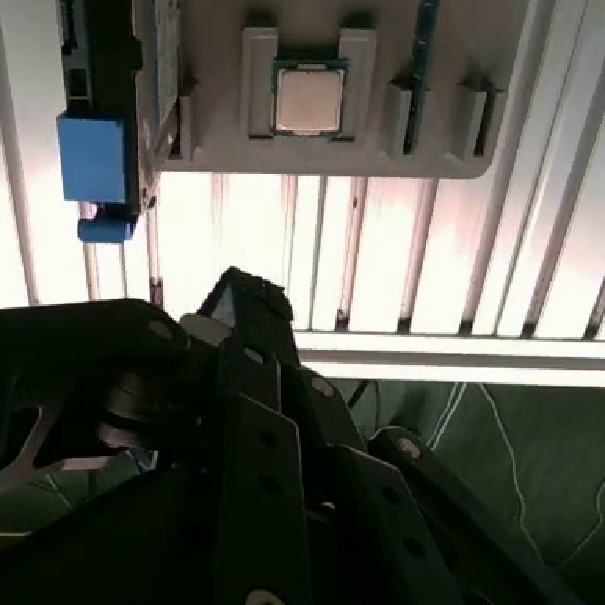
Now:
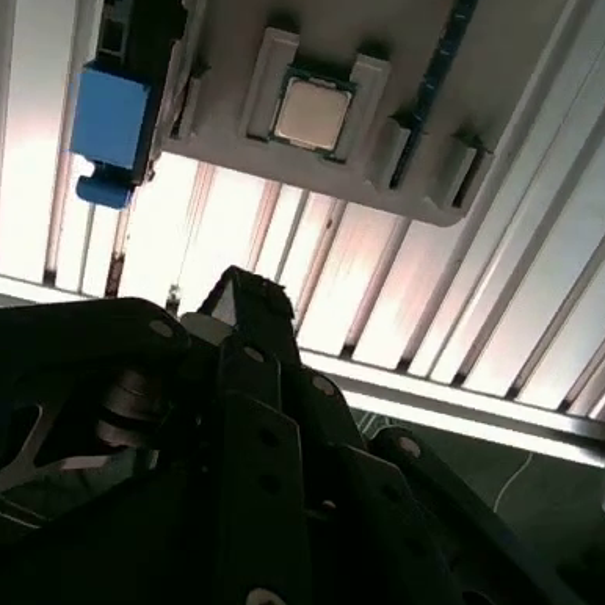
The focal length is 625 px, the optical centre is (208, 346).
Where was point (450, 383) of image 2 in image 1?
[520, 335]
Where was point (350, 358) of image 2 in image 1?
[407, 331]
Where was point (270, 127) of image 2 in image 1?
[270, 124]
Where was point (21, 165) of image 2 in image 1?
[46, 217]
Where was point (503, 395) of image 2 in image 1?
[582, 336]
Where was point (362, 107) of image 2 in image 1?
[358, 80]
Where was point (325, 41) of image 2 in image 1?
[306, 26]
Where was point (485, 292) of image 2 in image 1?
[535, 233]
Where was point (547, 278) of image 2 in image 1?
[600, 204]
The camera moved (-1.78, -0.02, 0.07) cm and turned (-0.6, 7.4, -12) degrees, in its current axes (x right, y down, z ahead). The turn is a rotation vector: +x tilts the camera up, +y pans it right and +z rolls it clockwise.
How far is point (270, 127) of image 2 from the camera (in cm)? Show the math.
Match in image 1: (270, 124)
Lens distortion: small
Corrected for the turn = (270, 124) rotated by (0.6, -7.4, 12) degrees = (235, 128)
Disparity in x = 235 - 270 = -35 px
Pixels from centre = 235 - 208 = 27 px
Depth = (focal length * move right - pixels from centre * move ahead) / disparity = (625 * (-1.78) - 27 * 0.07) / (-35) = (-1112.5 - 1.89) / (-35) = -1114.39 / (-35) = 31.8 cm
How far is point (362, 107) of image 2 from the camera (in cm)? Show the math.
Match in image 1: (358, 80)
Lens distortion: small
Corrected for the turn = (358, 80) rotated by (0.6, -7.4, 12) degrees = (327, 108)
Disparity in x = 327 - 362 = -35 px
Pixels from centre = 327 - 208 = 119 px
Depth = (focal length * move right - pixels from centre * move ahead) / disparity = (625 * (-1.78) - 119 * 0.07) / (-35) = (-1112.5 - 8.33) / (-35) = -1120.83 / (-35) = 32.0 cm
